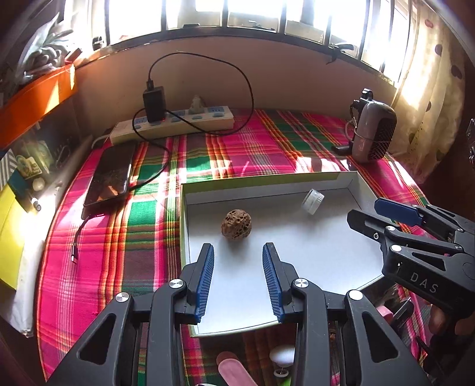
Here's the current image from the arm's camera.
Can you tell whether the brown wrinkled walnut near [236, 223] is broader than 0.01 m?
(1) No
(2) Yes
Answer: 2
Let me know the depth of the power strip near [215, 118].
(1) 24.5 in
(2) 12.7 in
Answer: 2
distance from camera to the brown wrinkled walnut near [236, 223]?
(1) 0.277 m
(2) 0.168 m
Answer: 2
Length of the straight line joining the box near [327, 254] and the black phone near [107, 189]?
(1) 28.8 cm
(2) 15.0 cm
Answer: 1
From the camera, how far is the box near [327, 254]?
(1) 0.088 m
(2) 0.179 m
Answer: 2
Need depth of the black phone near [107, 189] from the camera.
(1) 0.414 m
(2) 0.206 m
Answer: 2
